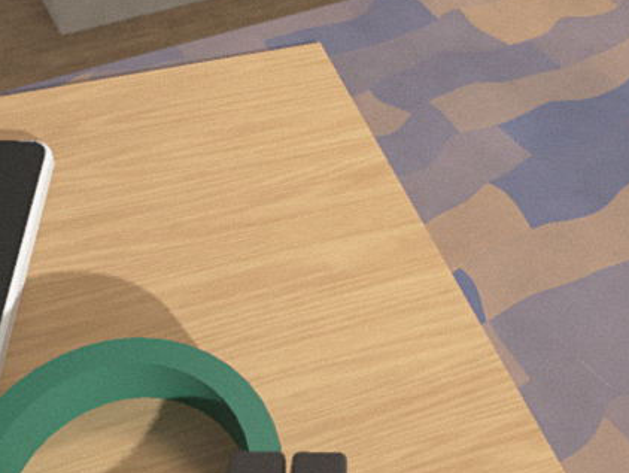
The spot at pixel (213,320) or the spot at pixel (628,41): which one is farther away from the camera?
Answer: I'd go with the spot at pixel (628,41).
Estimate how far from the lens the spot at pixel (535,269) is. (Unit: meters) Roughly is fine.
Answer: Roughly 0.3m from the viewpoint.
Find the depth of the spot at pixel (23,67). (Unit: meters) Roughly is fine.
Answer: It's about 1.5m away.
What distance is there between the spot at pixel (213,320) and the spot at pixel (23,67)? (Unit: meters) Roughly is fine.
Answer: Roughly 1.4m in a straight line.
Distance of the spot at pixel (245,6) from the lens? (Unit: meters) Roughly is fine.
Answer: Roughly 1.6m.
